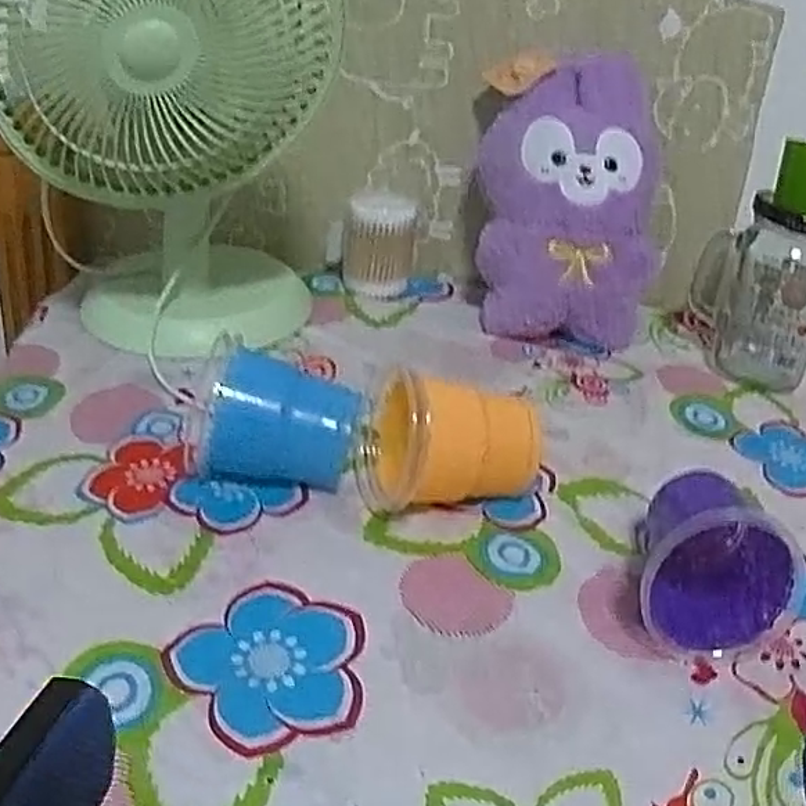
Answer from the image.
Taking x to grow rightward, would the offset dx = x_object - x_centre for the green fan be negative or positive?
[A] negative [B] positive
A
Reading the objects left to right like words in a sentence, does the purple plush come before or after the green fan?
[A] before [B] after
B
If the robot grabbed at the view's centre and missed the purple plush, which way should the next attempt move, right or left?
[A] right [B] left
A
